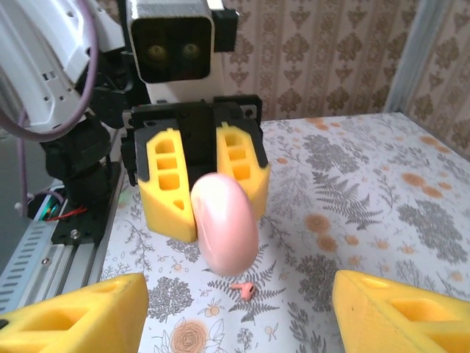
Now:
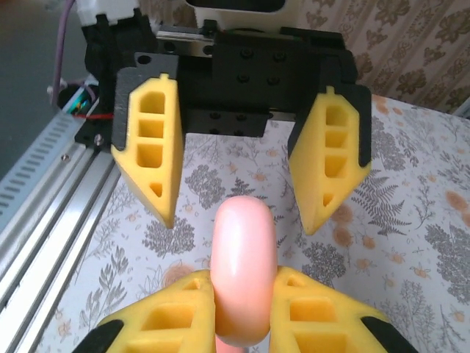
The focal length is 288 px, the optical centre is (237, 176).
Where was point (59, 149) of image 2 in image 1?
[39, 254]
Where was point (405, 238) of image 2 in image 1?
[382, 225]
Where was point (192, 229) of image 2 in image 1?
[186, 284]
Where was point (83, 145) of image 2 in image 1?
[61, 244]
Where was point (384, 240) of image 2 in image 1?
[365, 233]
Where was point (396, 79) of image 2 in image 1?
[324, 100]
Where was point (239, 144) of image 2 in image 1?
hidden
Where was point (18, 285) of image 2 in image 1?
out of view
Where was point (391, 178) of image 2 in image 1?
[351, 179]
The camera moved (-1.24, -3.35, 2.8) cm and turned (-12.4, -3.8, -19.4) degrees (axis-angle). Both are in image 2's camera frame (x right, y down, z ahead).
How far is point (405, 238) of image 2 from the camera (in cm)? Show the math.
Same point in image 1: (382, 225)
Lens distortion: small
With the camera's turn undone = (382, 225) rotated by (12.4, 3.8, 19.4) degrees = (387, 213)
Disparity in y = 213 − 238 = -25 px
Pixels from centre = 213 − 176 = 37 px
Depth = (focal length × move down − pixels from centre × move ahead) / disparity = (288 × (-3.35) − 37 × 2.8) / (-25) = (-964.8 − 103.6) / (-25) = -1068.4 / (-25) = 42.7 cm
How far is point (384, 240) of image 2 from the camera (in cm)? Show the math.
Same point in image 1: (365, 233)
Lens distortion: small
With the camera's turn undone = (365, 233) rotated by (12.4, 3.8, 19.4) degrees = (367, 214)
Disparity in y = 214 − 240 = -26 px
Pixels from centre = 214 − 176 = 38 px
Depth = (focal length × move down − pixels from centre × move ahead) / disparity = (288 × (-3.35) − 38 × 2.8) / (-26) = (-964.8 − 106.4) / (-26) = -1071.2 / (-26) = 41.2 cm
